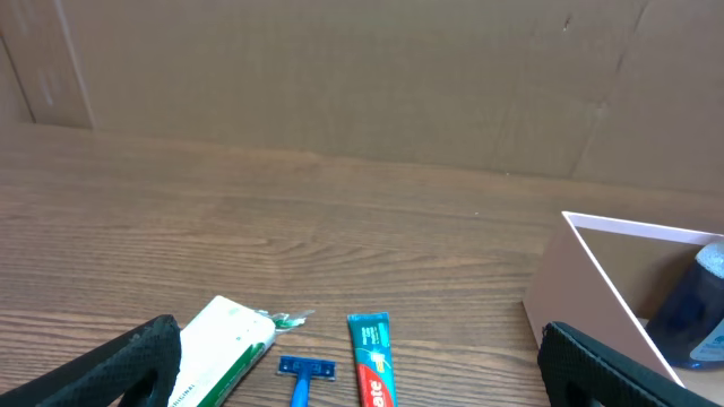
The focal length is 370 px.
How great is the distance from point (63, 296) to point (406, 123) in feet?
1.554

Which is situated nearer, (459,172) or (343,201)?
(343,201)

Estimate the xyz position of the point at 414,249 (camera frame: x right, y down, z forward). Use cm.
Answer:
(5.7, 5.0, 41.4)

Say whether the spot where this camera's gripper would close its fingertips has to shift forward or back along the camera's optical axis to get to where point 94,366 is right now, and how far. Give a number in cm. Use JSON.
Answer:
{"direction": "back", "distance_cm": 2.9}

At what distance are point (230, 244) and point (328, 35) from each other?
325 millimetres

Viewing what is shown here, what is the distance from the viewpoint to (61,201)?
0.418 m

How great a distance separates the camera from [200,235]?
0.393 metres

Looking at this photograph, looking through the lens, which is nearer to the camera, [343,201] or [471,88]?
[343,201]

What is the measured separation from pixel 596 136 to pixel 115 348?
27.22 inches

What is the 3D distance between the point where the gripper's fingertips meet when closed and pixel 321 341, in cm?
21.4

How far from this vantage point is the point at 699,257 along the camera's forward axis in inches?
10.93

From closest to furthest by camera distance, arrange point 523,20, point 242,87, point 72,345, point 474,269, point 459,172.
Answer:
point 72,345, point 474,269, point 523,20, point 242,87, point 459,172

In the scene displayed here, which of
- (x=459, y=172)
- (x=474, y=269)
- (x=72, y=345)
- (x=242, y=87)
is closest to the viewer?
(x=72, y=345)

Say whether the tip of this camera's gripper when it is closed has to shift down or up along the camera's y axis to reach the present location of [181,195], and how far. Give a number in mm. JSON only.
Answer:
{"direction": "up", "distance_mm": 46}

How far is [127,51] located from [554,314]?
24.92 inches

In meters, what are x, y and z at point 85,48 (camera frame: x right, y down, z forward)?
(-0.404, -0.228, 0.528)

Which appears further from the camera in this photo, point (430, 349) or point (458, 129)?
point (458, 129)

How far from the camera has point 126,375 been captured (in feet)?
0.242

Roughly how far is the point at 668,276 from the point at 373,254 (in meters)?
0.271

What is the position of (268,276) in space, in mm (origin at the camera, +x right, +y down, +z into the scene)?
(-90, 68, 351)

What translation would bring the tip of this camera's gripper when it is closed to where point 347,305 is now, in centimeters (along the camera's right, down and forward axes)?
(-1.3, 5.7, 23.5)

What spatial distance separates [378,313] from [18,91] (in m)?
0.658

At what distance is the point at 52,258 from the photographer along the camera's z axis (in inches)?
13.34

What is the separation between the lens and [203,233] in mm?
397

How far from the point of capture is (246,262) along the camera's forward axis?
36.3 cm

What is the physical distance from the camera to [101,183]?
0.461m

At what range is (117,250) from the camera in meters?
0.357
